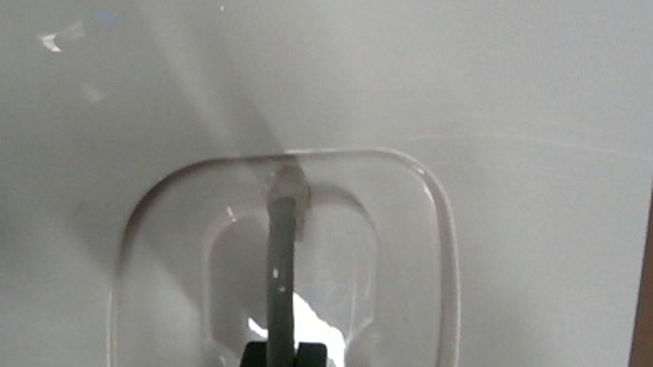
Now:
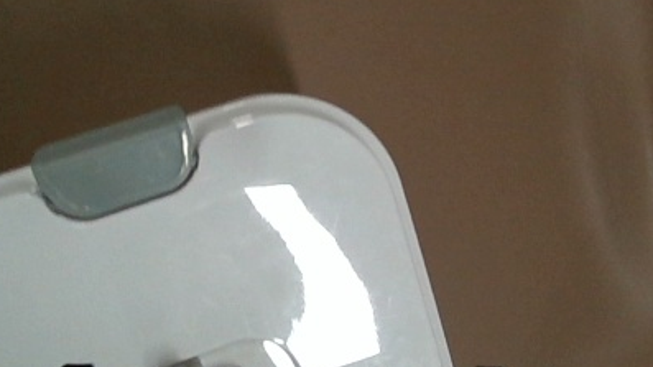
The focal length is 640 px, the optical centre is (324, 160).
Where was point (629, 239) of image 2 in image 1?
out of view
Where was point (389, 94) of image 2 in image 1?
hidden
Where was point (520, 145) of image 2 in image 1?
hidden
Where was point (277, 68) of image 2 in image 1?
hidden
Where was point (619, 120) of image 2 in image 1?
out of view
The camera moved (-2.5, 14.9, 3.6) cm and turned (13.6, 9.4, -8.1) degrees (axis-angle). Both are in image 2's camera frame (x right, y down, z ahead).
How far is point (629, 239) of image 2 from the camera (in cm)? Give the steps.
Same point in image 1: out of view, so can't triangulate
Estimated depth: about 51.1 cm
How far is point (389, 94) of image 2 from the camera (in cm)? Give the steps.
Same point in image 1: hidden, so can't triangulate
Estimated depth: about 45.1 cm
